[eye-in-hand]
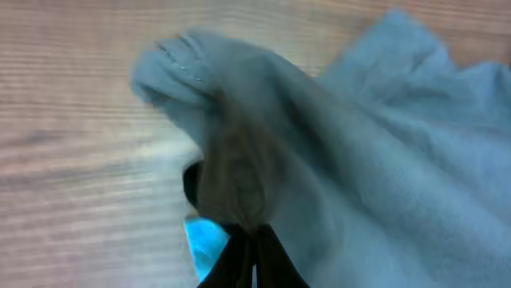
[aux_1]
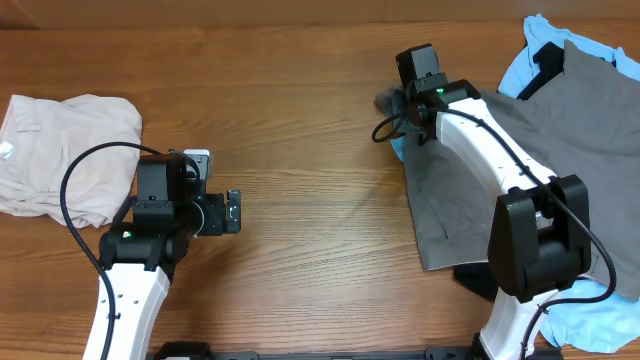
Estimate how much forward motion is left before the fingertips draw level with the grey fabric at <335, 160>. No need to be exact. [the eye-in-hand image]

around 9 cm

